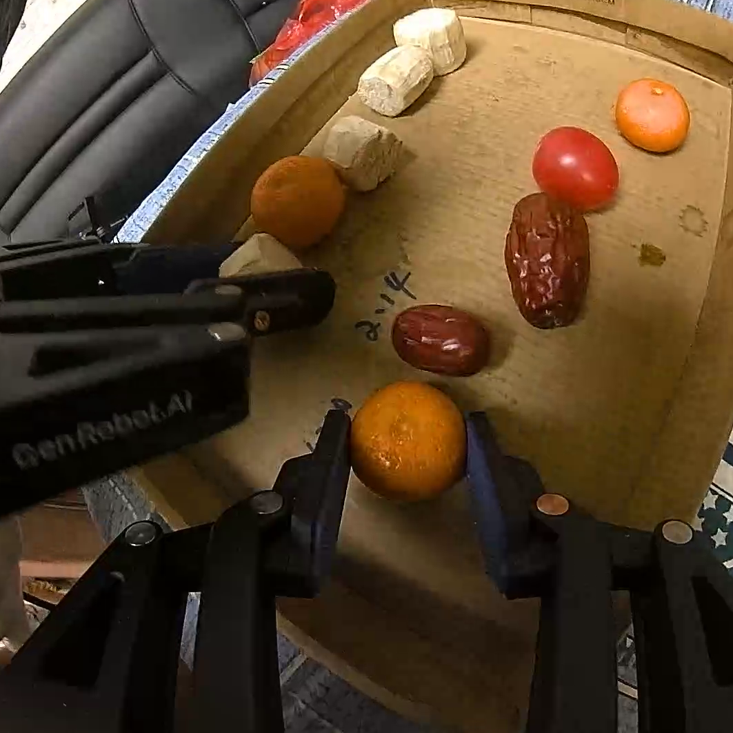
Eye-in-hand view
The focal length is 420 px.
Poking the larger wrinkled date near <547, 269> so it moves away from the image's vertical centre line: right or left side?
Left.
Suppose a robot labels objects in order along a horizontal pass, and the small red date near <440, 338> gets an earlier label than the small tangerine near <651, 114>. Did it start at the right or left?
Left.
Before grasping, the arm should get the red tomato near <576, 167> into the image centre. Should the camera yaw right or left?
Right.
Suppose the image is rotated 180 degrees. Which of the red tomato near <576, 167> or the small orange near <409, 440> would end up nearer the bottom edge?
The red tomato.
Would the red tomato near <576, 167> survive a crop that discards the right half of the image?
No.
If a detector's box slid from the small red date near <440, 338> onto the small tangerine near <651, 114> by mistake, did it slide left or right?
Right.
